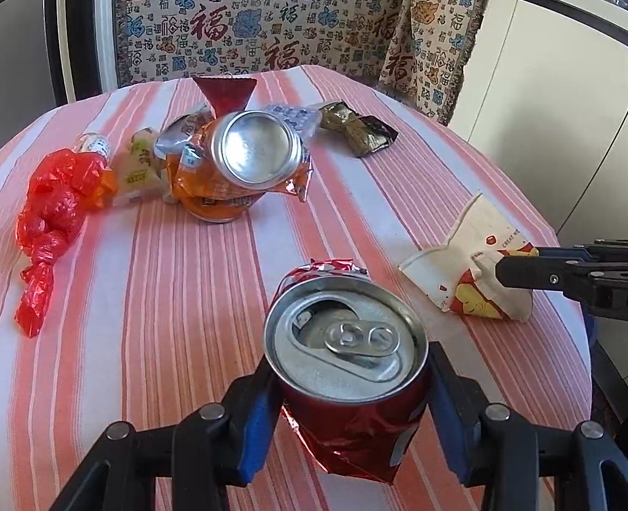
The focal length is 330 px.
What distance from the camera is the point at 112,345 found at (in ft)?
0.48

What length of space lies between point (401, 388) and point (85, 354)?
160 millimetres

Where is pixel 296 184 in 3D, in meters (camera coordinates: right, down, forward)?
(-0.011, -0.044, 0.206)

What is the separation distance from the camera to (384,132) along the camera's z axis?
0.29 m

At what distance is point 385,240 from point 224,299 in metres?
0.11

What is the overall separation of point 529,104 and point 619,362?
0.70 m

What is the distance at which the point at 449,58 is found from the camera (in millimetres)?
824

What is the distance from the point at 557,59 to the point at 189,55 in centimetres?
102.2

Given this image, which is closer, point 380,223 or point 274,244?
point 274,244

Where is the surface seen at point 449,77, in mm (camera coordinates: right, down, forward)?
(404, -556, 856)

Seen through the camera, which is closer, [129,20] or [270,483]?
[270,483]

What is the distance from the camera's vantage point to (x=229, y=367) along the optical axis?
0.15 meters

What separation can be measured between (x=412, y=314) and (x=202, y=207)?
0.15m

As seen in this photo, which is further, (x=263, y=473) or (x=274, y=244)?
(x=274, y=244)

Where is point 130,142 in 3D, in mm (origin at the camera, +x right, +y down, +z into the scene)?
(-161, -96, 243)

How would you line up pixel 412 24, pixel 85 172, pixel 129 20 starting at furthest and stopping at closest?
pixel 412 24
pixel 129 20
pixel 85 172

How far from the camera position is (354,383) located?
8.8 centimetres

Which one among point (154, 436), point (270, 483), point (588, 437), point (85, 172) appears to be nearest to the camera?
point (588, 437)

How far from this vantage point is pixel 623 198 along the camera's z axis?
18.33 inches

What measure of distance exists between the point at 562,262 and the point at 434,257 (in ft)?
0.29

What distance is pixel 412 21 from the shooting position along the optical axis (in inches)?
34.25

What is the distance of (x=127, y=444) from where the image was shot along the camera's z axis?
62 mm

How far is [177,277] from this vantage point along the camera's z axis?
0.18 m
